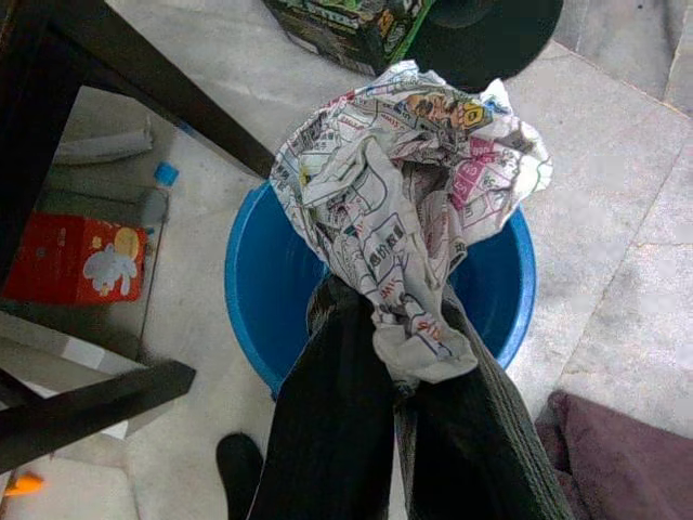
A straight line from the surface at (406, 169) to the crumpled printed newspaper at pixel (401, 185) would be 0.01 m long.
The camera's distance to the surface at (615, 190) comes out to 0.58 m.
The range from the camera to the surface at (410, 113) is 0.08 m.
